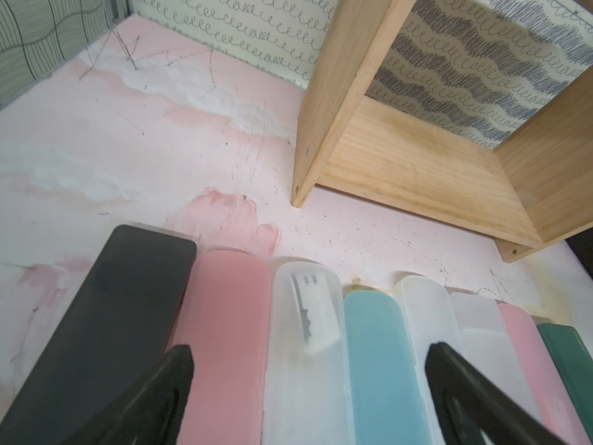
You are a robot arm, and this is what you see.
How far are the fingers' ends from the black case @ 100,331?
6.7 inches
